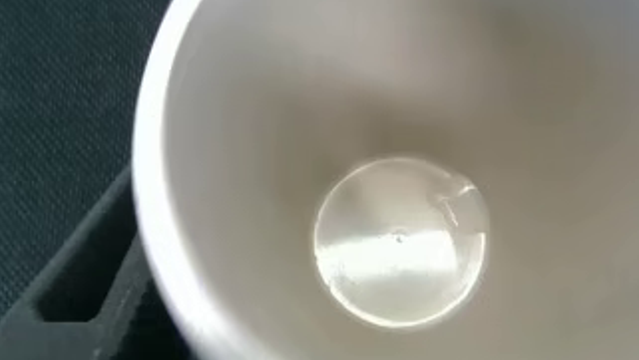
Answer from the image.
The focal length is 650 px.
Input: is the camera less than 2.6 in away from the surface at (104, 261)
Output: no
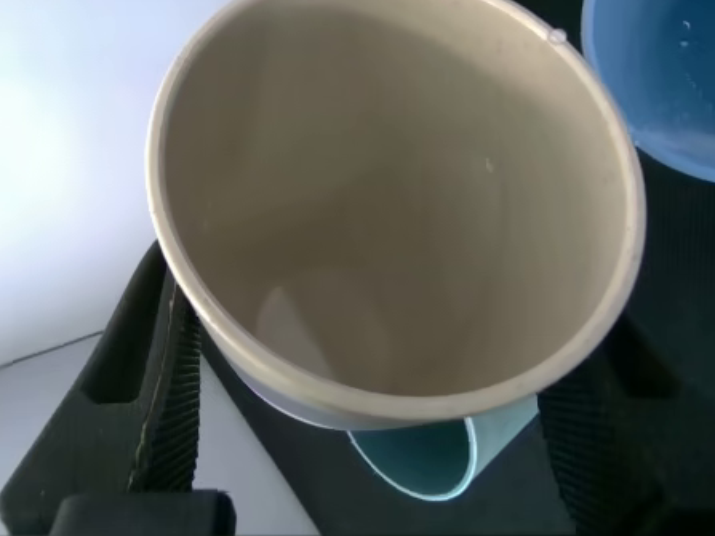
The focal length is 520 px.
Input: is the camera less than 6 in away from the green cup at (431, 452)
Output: no
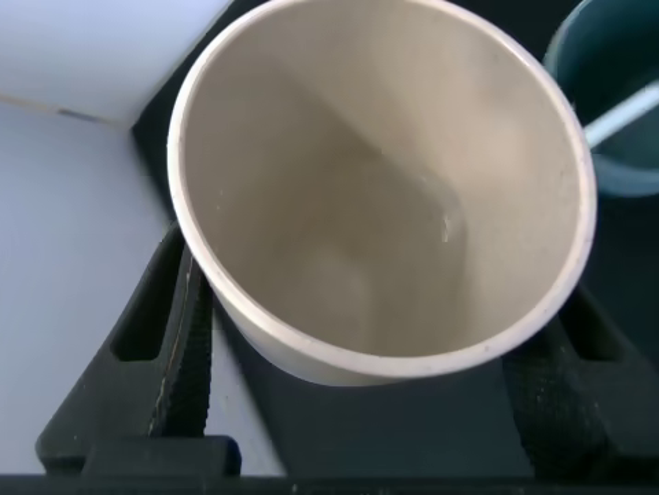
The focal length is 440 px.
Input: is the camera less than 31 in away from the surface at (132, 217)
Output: yes
